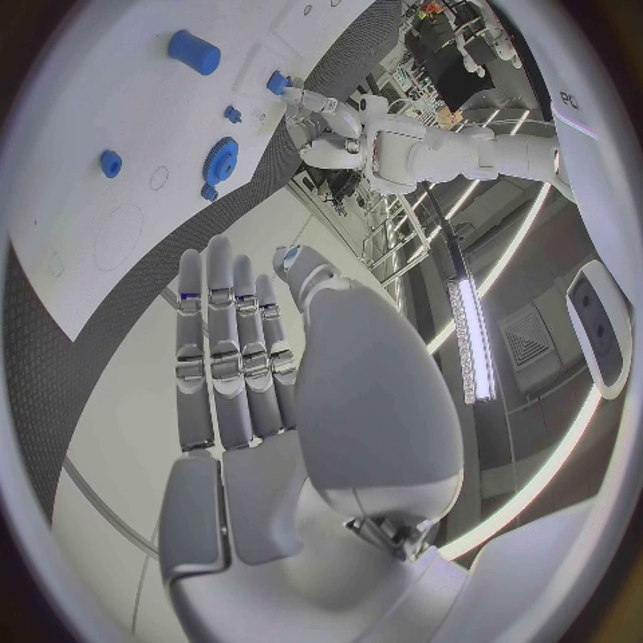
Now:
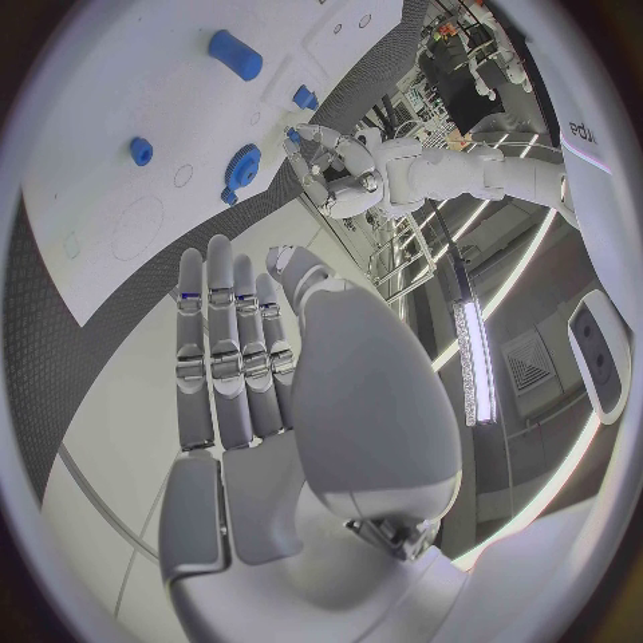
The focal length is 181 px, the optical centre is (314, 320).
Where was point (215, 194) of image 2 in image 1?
[194, 193]
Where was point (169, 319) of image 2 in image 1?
[165, 321]
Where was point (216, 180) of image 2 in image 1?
[193, 178]
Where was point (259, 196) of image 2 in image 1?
[242, 188]
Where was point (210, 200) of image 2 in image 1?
[190, 198]
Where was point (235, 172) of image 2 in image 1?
[212, 167]
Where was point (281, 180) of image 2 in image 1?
[266, 169]
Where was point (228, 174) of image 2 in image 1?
[205, 171]
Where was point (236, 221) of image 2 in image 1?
[220, 216]
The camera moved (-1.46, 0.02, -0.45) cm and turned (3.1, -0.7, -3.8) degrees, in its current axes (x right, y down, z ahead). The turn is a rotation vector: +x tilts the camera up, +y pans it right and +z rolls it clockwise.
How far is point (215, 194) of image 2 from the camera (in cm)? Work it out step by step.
Same point in image 1: (194, 193)
Lens distortion: too large to triangulate
Depth by eye ≈ 21.0 cm
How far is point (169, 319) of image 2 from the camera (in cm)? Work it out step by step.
Same point in image 1: (165, 321)
Lens distortion: too large to triangulate
Depth by eye ≈ 53.3 cm
